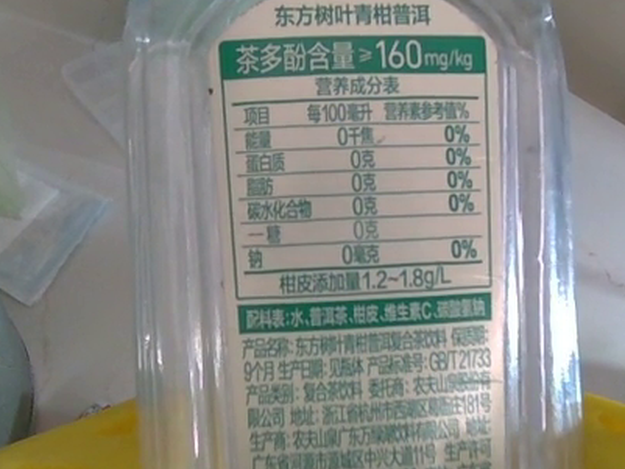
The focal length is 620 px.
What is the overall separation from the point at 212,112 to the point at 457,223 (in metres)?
0.03

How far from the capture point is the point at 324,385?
2.67 inches

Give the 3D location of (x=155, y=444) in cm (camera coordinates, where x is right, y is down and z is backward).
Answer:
(-1.7, 2.3, -7.1)

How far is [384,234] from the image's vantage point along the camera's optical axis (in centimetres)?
6.7

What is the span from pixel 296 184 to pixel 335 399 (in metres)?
0.02

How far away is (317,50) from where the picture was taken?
6.6 cm

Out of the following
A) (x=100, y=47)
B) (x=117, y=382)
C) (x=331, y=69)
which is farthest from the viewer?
(x=100, y=47)

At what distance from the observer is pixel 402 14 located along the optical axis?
6.6 cm

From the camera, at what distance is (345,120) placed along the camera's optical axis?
2.62 inches

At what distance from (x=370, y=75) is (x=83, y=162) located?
0.47 meters

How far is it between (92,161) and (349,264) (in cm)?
47.1

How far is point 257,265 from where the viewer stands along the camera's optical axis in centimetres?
6.8

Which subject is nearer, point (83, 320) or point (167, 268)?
point (167, 268)

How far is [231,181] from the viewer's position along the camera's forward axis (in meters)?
0.07

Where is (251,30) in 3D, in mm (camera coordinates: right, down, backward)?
(-7, -22, -67)

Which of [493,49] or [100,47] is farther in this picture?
[100,47]

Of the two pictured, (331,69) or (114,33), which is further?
(114,33)

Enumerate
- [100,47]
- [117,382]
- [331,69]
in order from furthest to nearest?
[100,47] → [117,382] → [331,69]

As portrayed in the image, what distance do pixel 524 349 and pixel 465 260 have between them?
1.3cm

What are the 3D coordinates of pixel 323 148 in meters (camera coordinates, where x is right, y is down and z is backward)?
(0.001, -0.009, -0.067)

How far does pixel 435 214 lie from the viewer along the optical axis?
0.07 meters

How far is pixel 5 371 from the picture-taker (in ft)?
1.05

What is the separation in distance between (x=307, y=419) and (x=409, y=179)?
2.8 cm
